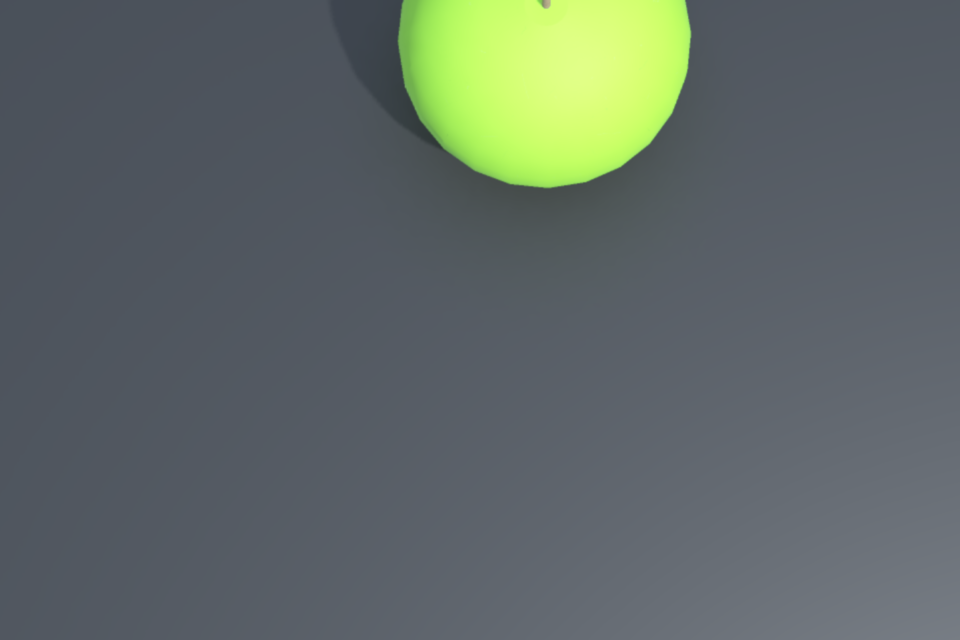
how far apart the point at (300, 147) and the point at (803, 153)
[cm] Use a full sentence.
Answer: Measured point to point, the point at (300, 147) and the point at (803, 153) are 14.8 cm apart.
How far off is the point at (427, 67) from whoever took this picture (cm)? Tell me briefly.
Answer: The point at (427, 67) is at a depth of 79.4 cm.
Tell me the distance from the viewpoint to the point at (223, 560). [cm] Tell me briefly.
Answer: The depth of the point at (223, 560) is 83.1 cm.
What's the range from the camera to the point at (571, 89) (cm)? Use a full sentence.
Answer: Seen from the camera, the point at (571, 89) lies at a depth of 78.1 cm.
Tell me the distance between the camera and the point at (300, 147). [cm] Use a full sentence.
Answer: Measured from the camera, the point at (300, 147) is 85.1 cm away.
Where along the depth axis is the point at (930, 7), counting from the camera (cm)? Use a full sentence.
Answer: In camera coordinates, the point at (930, 7) has a depth of 85.7 cm.
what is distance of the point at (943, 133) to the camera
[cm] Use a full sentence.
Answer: The photo places the point at (943, 133) at a depth of 85.1 cm.
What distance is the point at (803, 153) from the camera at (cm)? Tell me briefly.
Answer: The scene depth at the point at (803, 153) is 85.0 cm.
